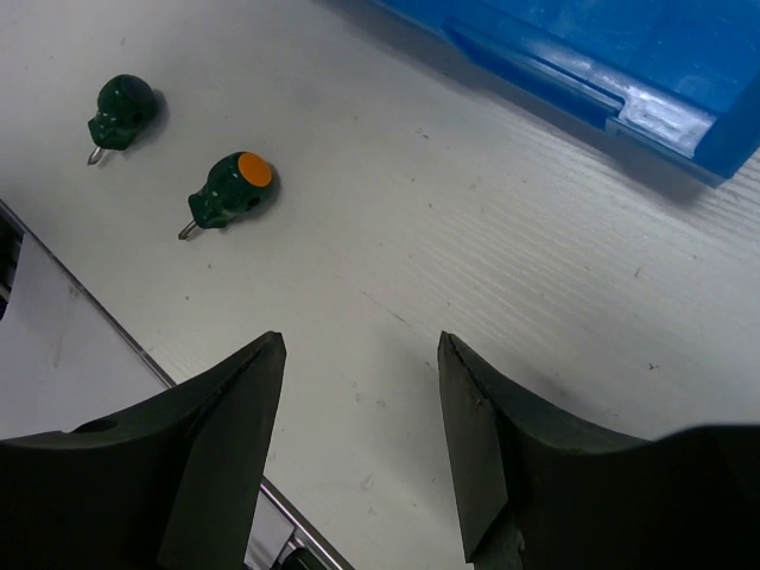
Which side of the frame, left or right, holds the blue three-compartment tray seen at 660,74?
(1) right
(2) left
(1) right
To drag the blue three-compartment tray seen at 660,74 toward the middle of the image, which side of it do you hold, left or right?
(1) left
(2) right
(1) left
